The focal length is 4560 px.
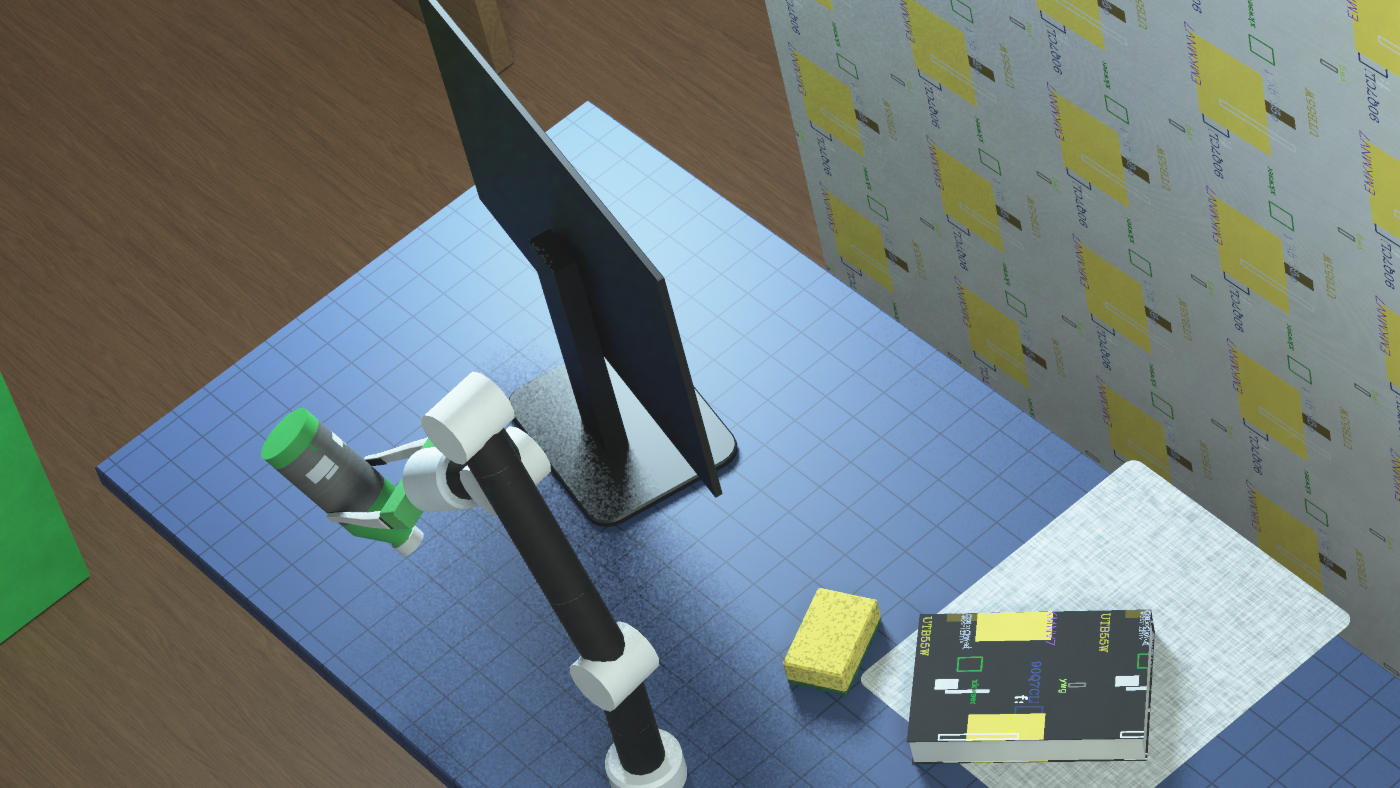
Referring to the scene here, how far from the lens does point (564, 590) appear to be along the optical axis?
4.110m

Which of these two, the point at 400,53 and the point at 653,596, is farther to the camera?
the point at 400,53

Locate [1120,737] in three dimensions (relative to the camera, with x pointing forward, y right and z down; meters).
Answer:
(4.202, 0.388, 0.317)

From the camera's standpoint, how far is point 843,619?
14.288 ft

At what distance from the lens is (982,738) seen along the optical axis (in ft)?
13.876

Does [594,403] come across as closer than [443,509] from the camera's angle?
No

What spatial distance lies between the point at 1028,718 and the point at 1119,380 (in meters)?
0.794

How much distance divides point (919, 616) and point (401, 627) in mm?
526

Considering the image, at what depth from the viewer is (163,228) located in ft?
20.088

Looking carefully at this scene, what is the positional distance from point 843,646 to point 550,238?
48.7cm

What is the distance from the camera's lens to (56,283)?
609.0 cm

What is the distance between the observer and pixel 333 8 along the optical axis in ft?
20.836

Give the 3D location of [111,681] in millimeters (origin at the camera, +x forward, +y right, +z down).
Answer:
(5615, -725, 354)

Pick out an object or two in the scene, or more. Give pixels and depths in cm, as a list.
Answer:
- bottle (333, 475): 432.4 cm
- monitor (598, 305): 439.8 cm

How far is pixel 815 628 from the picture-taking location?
4.354m

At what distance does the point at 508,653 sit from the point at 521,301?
466 mm

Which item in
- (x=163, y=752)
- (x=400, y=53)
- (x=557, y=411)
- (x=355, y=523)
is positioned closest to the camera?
(x=355, y=523)

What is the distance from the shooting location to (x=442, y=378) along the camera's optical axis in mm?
4698
